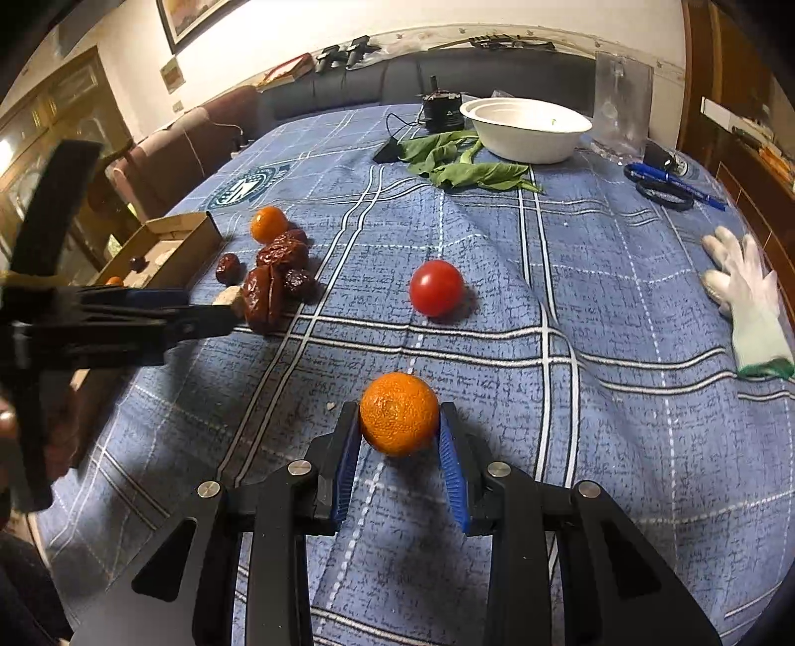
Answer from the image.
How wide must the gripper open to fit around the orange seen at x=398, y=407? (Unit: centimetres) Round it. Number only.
3

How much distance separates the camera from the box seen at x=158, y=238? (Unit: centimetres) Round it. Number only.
34

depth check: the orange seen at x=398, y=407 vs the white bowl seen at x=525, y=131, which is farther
white bowl

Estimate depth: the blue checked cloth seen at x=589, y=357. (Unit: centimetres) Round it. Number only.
13

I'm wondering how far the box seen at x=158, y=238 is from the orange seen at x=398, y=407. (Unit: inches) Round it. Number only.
18

